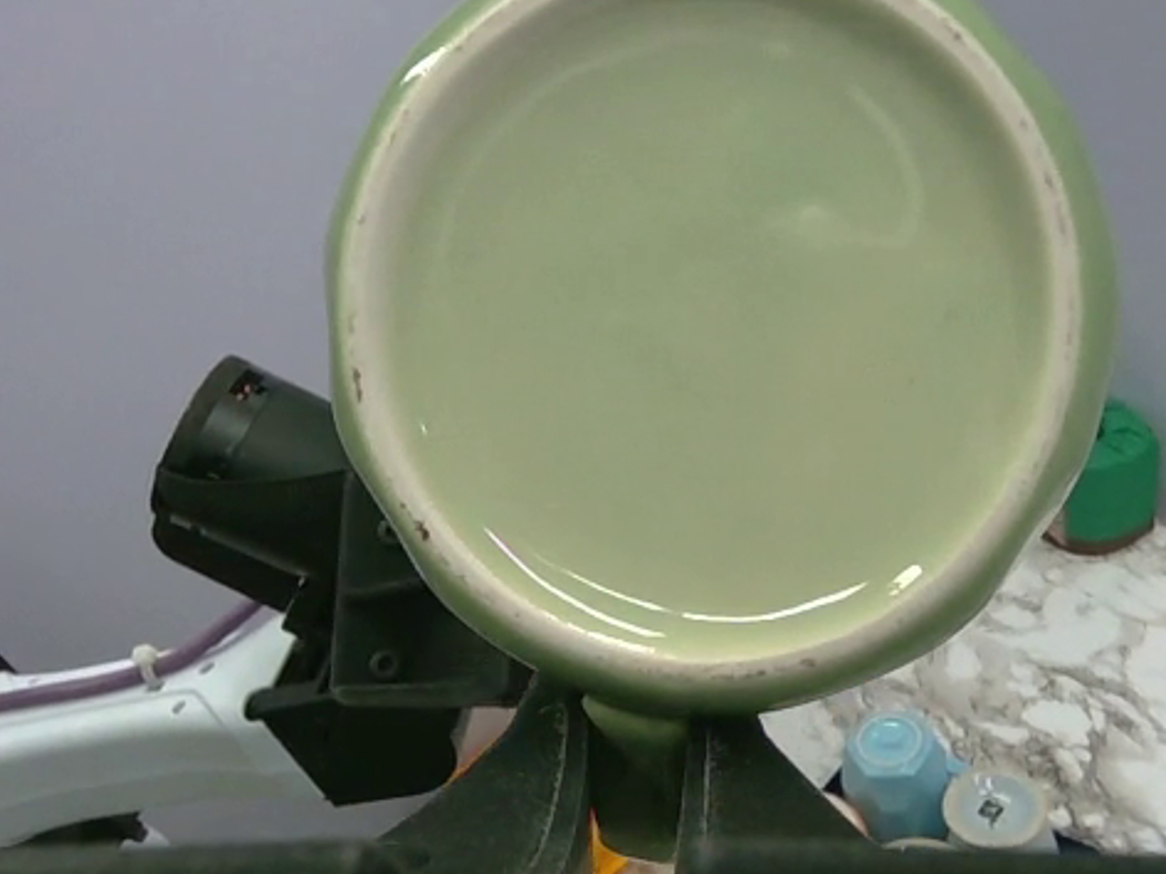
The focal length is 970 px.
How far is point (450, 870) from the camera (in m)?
0.072
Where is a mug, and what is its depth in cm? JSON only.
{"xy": [722, 262], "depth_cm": 9.2}
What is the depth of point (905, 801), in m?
0.665
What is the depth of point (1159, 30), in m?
0.699
